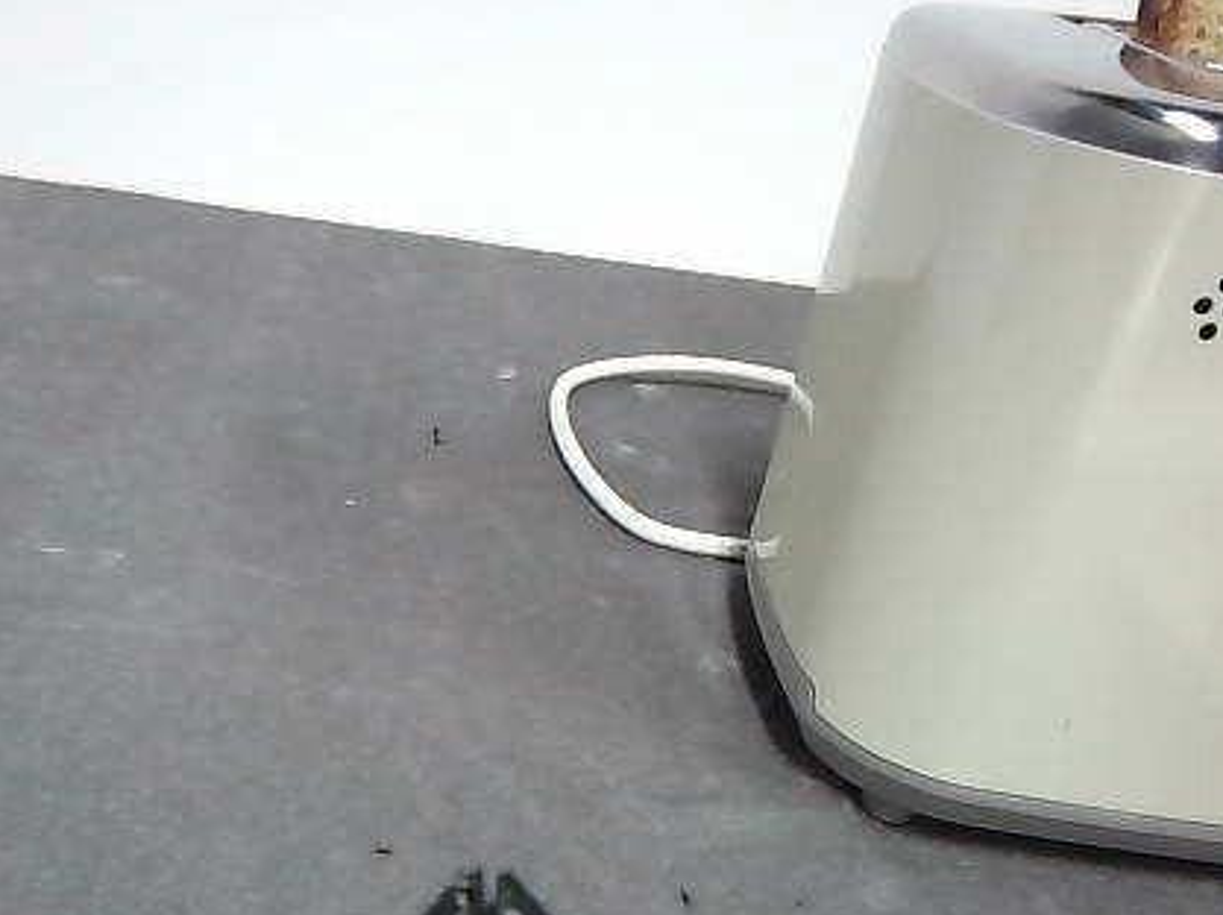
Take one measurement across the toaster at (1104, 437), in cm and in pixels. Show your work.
True size ~ 17.8 cm
Opposite edges: (1058, 836), (1149, 52)
Apparent size = sqrt((1149 - 1058)**2 + (836 - 52)**2) = 789 px
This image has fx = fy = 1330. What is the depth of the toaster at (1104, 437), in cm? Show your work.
Depth = focal length * true size / apparent size = 1330 * 17.8 / 789 = 30.0 cm
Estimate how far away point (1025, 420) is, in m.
0.276
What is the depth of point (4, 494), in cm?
43.3
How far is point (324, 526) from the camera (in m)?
0.443
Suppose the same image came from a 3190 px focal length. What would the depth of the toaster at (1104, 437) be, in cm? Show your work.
Depth = focal length * true size / apparent size = 3190 * 17.8 / 789 = 72.0 cm
